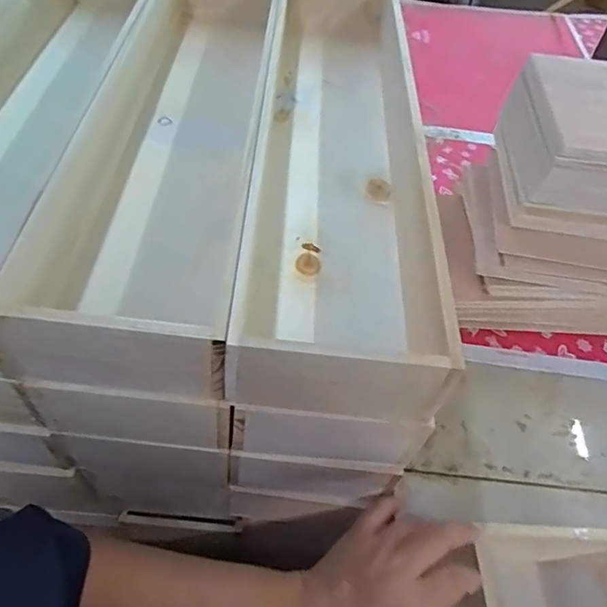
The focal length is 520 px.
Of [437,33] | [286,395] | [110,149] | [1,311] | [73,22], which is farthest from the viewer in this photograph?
[437,33]

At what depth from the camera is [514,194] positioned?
481 mm

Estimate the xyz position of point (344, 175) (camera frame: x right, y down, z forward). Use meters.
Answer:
(0.040, -0.127, 0.512)

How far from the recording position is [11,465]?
0.461m

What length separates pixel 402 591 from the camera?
0.324 meters

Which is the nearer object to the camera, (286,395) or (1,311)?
(1,311)

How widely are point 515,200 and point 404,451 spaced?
24.9 centimetres

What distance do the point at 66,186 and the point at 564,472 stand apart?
49.4 centimetres

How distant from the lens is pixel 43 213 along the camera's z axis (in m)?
0.346

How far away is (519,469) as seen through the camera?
1.625ft

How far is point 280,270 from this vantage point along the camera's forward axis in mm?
432

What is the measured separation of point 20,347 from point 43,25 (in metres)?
0.444

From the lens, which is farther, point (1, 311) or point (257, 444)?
point (257, 444)

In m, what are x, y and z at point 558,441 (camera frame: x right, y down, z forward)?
(0.244, 0.131, 0.514)

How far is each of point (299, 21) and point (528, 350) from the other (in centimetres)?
48.4

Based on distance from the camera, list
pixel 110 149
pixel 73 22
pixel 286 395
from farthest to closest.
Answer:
1. pixel 73 22
2. pixel 110 149
3. pixel 286 395

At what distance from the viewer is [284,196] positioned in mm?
486

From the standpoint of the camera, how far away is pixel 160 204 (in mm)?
465

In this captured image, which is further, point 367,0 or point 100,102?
point 367,0

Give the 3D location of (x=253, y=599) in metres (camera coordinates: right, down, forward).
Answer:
(-0.031, 0.179, 0.325)

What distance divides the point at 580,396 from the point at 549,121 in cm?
27.9

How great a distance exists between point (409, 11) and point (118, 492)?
3.317ft

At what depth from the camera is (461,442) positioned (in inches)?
19.85
